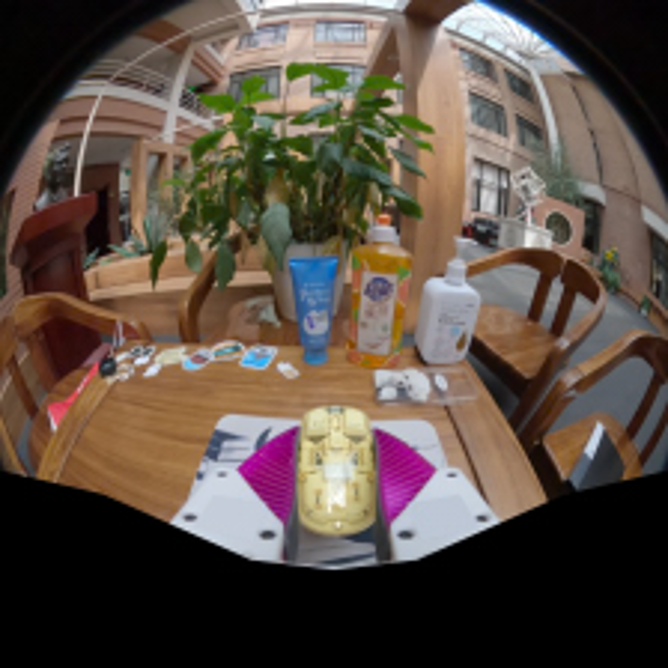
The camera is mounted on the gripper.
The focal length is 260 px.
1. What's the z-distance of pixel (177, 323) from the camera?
146.2 cm.
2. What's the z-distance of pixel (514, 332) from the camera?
85.4 cm.
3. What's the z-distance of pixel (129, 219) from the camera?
370.4 cm.
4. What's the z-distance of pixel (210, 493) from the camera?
7.7 cm.
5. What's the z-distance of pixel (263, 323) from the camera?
90.5 cm.
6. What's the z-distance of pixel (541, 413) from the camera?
42.3 cm.
